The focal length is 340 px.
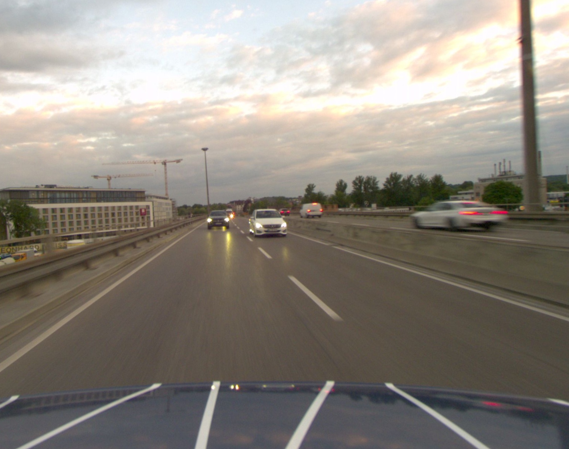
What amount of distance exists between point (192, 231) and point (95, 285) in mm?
19597

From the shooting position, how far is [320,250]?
521 inches

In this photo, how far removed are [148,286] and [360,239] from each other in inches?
363

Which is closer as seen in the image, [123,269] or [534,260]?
[534,260]

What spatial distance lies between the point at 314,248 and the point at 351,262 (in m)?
3.53

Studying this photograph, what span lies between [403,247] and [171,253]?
8.18m

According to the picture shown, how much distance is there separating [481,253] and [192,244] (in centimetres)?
1157

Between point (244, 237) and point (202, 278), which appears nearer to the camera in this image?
point (202, 278)

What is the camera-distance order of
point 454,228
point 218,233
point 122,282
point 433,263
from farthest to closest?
point 218,233 → point 454,228 → point 433,263 → point 122,282

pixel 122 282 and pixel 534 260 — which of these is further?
pixel 122 282

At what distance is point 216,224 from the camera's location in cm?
2715

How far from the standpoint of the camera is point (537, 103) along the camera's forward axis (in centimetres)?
2478

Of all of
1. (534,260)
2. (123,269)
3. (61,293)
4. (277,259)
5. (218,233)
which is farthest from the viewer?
(218,233)

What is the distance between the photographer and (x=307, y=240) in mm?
17280

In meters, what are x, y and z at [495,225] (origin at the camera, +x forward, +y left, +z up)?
(15.32, -8.04, -0.03)

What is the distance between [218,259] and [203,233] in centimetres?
1290

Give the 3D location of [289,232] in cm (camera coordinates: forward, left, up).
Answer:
(2261, -6, -53)

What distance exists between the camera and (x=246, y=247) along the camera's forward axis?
14.4 metres

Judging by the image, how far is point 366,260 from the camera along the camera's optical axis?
10.8 metres

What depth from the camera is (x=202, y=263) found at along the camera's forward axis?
34.2ft

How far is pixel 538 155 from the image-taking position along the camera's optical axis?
2493 centimetres

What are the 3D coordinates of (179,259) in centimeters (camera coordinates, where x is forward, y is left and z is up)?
(1132, 376, -122)

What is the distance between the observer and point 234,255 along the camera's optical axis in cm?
1202
